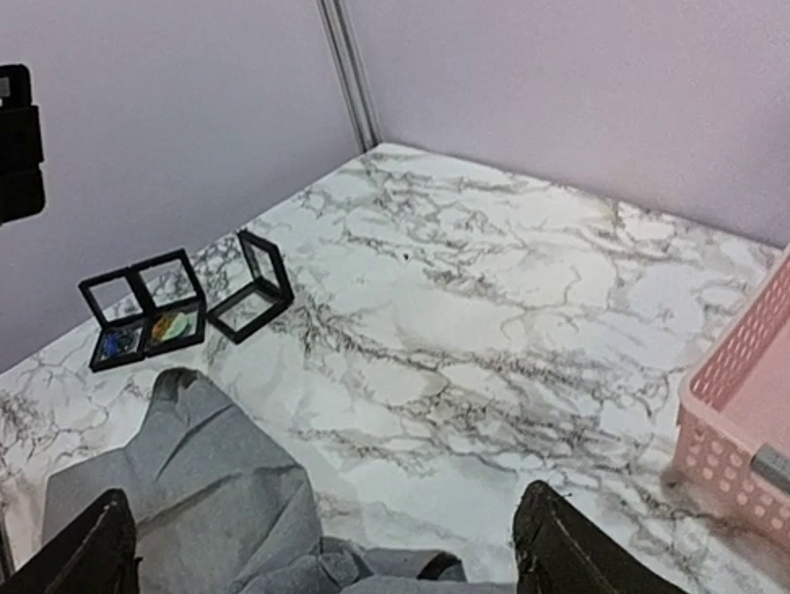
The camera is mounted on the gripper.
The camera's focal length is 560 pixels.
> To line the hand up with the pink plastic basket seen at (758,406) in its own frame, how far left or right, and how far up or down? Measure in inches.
right by 12.6, down by 6.0
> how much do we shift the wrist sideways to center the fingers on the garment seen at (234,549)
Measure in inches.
left by 2.1
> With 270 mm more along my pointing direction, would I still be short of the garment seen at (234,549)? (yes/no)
No
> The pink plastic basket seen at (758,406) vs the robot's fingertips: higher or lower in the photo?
Higher
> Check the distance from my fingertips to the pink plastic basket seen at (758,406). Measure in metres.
0.386
